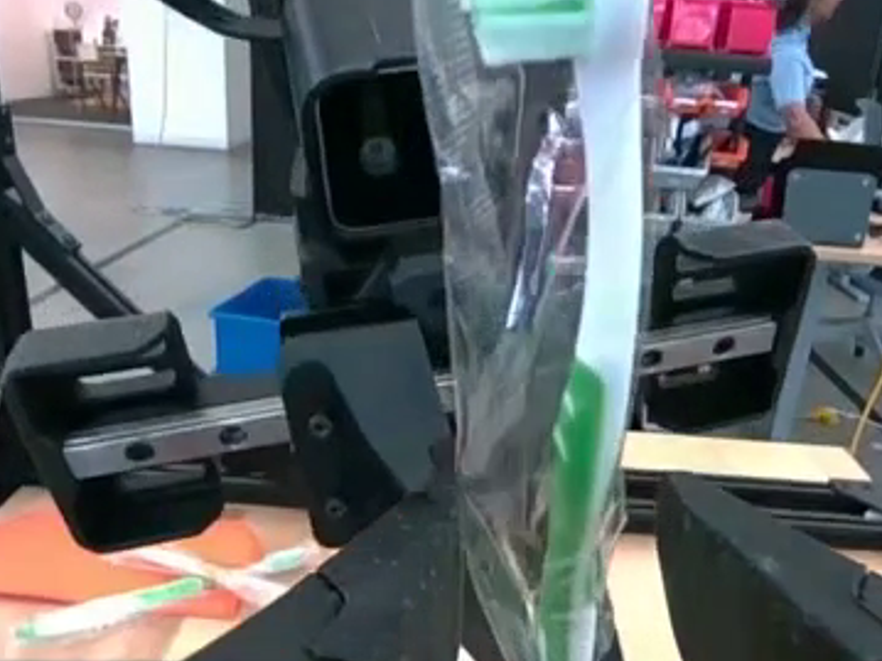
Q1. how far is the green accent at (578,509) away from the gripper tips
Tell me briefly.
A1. From the fingertips, the distance to the green accent at (578,509) comes to 10 millimeters.

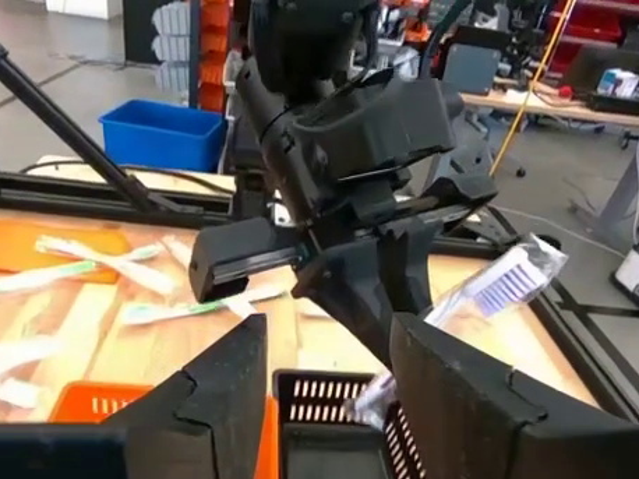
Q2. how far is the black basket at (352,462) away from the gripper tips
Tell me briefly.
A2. From the fingertips, the distance to the black basket at (352,462) comes to 291 millimeters.

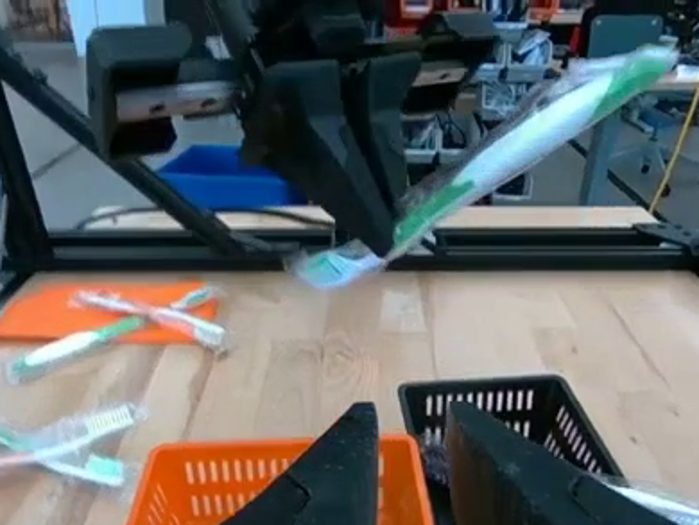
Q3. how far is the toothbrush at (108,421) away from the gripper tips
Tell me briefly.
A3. From the fingertips, the distance to the toothbrush at (108,421) comes to 343 millimeters.

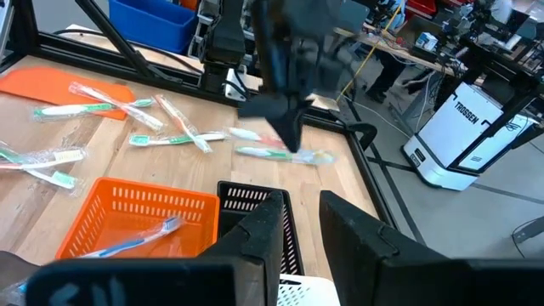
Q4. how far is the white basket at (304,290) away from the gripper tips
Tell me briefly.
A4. From the fingertips, the distance to the white basket at (304,290) comes to 228 millimeters.

